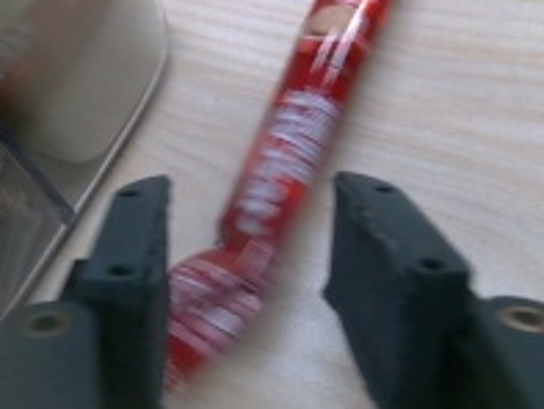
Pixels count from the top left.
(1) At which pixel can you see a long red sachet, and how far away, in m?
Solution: (x=307, y=95), 0.15 m
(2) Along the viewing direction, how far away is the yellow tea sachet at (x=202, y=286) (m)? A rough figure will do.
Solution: no yellow tea sachet in view
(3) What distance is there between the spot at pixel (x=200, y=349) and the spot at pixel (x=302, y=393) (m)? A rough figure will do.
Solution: 0.02
